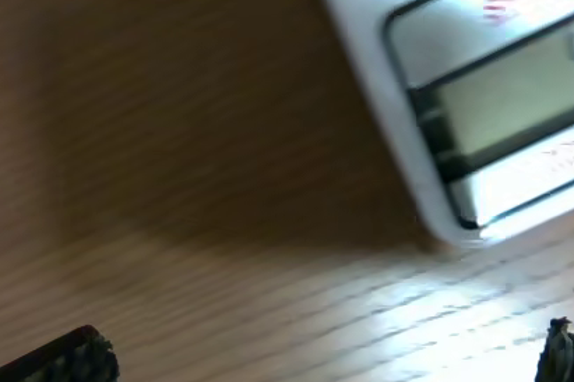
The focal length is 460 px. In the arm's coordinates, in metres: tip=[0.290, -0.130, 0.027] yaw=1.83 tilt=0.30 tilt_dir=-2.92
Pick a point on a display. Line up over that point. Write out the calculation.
Display: pixel (550, 81)
Going straight down, the gripper lands at: (322, 292)
Error right in the picture ≈ 0.052 m
Error up in the picture ≈ 0.060 m
Picture right, in the arm's axes = (cos(yaw), sin(yaw)) = (cos(1.83), sin(1.83)) = (-0.256, 0.967)
Picture up, in the arm's axes = (-sin(yaw), cos(yaw)) = (-0.967, -0.256)
Move = error right · picture right + error up · picture up = 0.052 · (-0.256, 0.967) + 0.060 · (-0.967, -0.256) = (-0.071, 0.035) m
New position = tip + move = (0.290, -0.130) + (-0.071, 0.035) = (0.219, -0.095) m
Length of the move = √((-0.071)² + 0.035²) = 0.079 m
Lined up already (within 0.02 m)? 0.079 ≥ 0.02, so no
